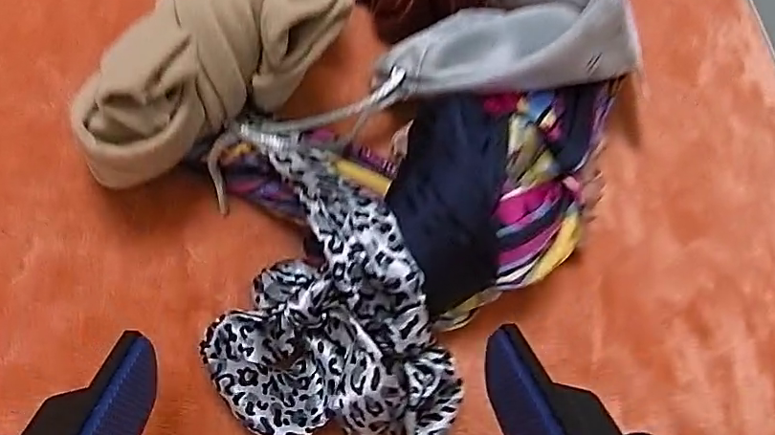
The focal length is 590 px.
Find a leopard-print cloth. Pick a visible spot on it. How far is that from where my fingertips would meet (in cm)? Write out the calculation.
Where the fingertips would meet: at (317, 333), depth ≈ 13.1 cm
Leopard-print cloth: at (334, 340), depth ≈ 13.7 cm
Ahead = object depth - fingertip depth = 13.7 - 13.1 = 0.6 cm
Right of the fingertips ≈ 0.4 cm
Down from the fingertips ≈ 0.4 cm
Distance = sqrt(ahead^2 + right^2 + down^2) = sqrt(0.6^2 + 0.4^2 + 0.4^2) = 0.8 cm
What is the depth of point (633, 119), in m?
0.220
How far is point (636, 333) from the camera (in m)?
0.177
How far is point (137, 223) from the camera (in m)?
0.162
